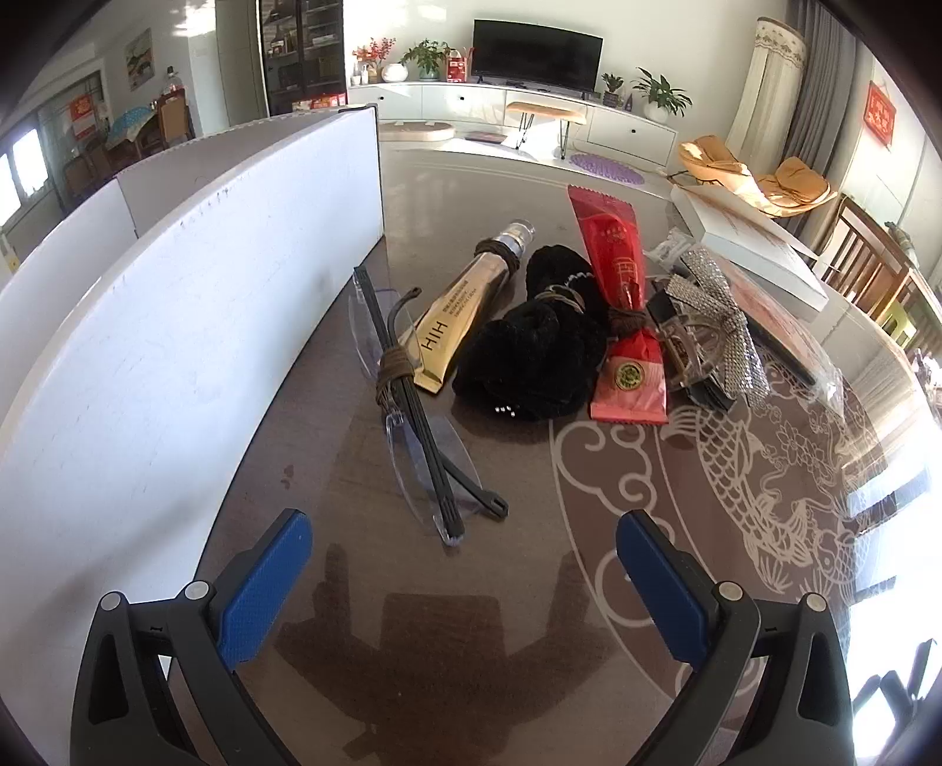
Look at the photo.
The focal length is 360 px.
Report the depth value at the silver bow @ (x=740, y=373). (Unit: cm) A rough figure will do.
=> approximately 14 cm
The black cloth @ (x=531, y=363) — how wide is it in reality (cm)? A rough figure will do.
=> approximately 5 cm
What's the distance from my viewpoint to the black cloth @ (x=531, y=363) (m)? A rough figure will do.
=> approximately 0.14 m
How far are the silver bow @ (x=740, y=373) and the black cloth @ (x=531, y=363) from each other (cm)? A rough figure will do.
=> approximately 11 cm
